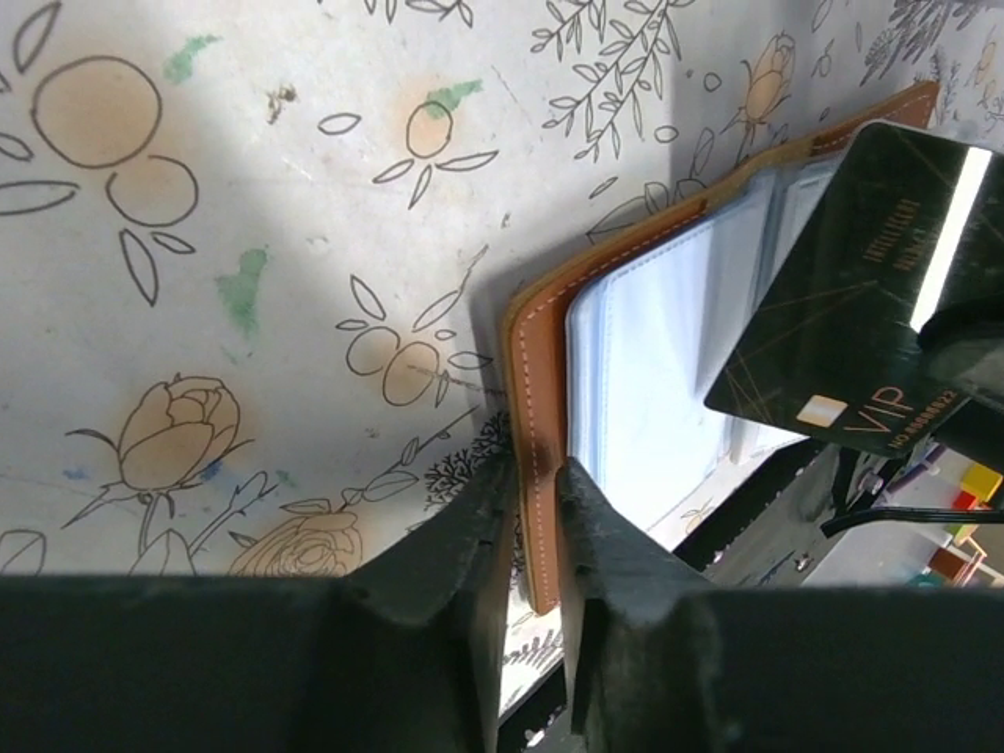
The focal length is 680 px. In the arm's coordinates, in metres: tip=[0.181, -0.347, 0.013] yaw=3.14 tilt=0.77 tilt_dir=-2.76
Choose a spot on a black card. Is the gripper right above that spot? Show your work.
Black card: pixel (954, 231)
Going straight down, the gripper lands at: (527, 466)
Offset right in the image ≈ 0.063 m
Offset up in the image ≈ 0.053 m
Image right, in the arm's axes = (cos(yaw), sin(yaw)) = (cos(3.14), sin(3.14)) = (-1.000, 0.002)
Image up, in the arm's axes = (-sin(yaw), cos(yaw)) = (-0.002, -1.000)
Move = offset right × image right + offset up × image up = 0.063 × (-1.000, 0.002) + 0.053 × (-0.002, -1.000) = (-0.063, -0.053) m
Target = tip + move = (0.181, -0.347) + (-0.063, -0.053) = (0.118, -0.400) m
Distance to move = √((-0.063)² + (-0.053)²) = 0.082 m
Lined up (within 0.02 m)? 0.082 ≥ 0.02, so no
